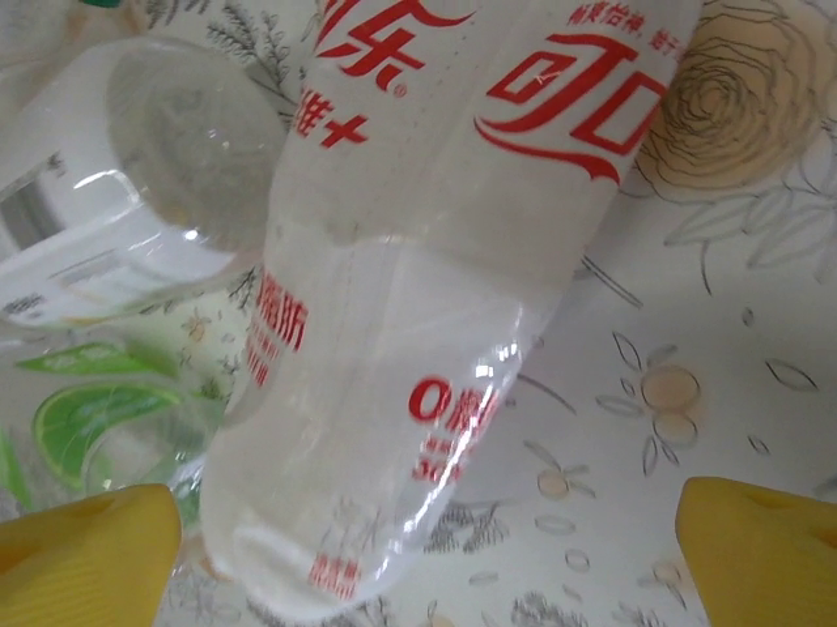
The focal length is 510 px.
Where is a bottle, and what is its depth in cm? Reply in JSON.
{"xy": [454, 162], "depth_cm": 9.2}
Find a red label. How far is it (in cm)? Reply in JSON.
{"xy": [539, 75], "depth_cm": 8.5}
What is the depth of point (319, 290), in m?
0.112
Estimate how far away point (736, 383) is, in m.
0.114
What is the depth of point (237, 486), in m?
0.128
